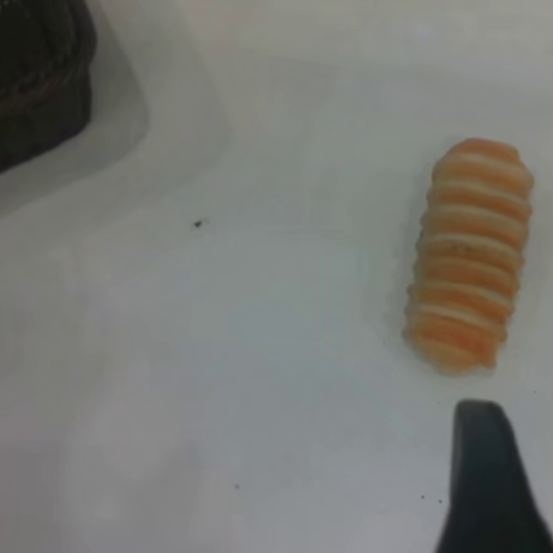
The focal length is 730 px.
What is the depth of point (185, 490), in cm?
42.6
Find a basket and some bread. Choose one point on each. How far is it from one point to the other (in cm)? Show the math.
Basket: pixel (14, 80), depth: about 46.1 cm
Bread: pixel (470, 258), depth: about 42.0 cm
Difference in the image plane: about 30.0 cm
Depth difference = 46.1 - 42.0 = 4.1 cm
Distance = sqrt(difference in the image plane^2 + depth difference^2) = sqrt(30.0^2 + 4.1^2) = 30.3 cm
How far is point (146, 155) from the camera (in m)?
0.519
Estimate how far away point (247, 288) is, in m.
0.472
